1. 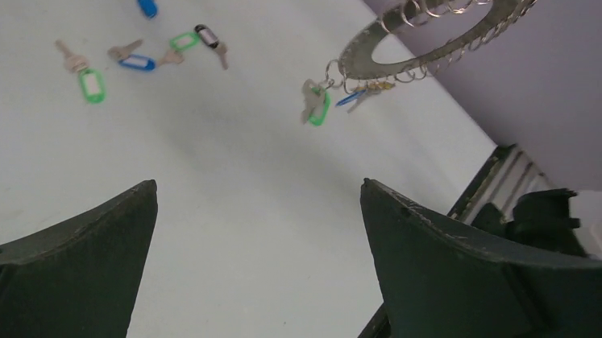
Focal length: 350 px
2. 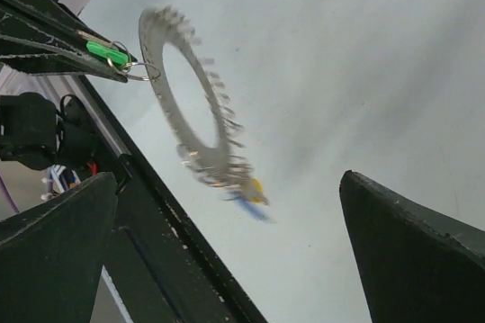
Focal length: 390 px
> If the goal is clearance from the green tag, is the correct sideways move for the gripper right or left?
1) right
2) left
1)
